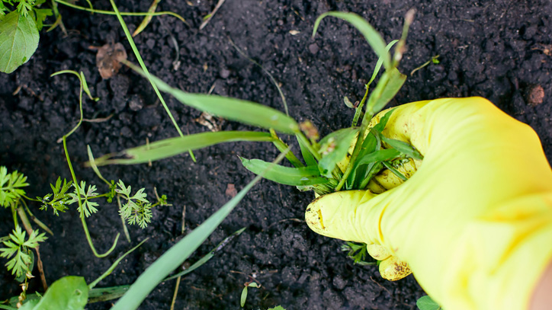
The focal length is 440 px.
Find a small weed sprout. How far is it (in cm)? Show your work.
Position in the image: (20, 250)
Edge pixels: (11, 273), (34, 229)
Span in the image = sqrt((34 - 11)^2 + (273 - 229)^2) = 50 px
True span: about 3.5 cm
Distance = focal length * true span / span in the image = 440 * 3.5 / 50 = 30.8 cm
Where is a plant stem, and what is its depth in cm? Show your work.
Position in the image: (81, 210)
Edge pixels: (62, 137), (103, 256)
Span in the image = sqrt((103 - 62)^2 + (256 - 137)^2) = 126 px
True span: about 8.5 cm
Distance = focal length * true span / span in the image = 440 * 8.5 / 126 = 29.7 cm
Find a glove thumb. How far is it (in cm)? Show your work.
Position in the image: (348, 215)
Edge pixels: (306, 214), (381, 217)
Span in the image = sqrt((381 - 306)^2 + (217 - 214)^2) = 75 px
True span: about 5.1 cm
Distance = focal length * true span / span in the image = 440 * 5.1 / 75 = 29.9 cm
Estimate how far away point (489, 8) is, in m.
0.365
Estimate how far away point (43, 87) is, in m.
0.380
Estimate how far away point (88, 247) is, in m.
0.380
